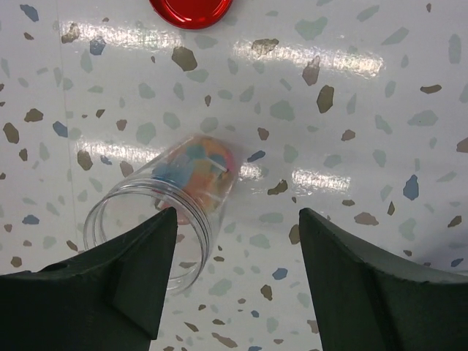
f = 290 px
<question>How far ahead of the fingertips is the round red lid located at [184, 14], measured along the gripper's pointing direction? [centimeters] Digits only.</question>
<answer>14.2</answer>
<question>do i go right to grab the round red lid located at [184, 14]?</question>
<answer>No</answer>
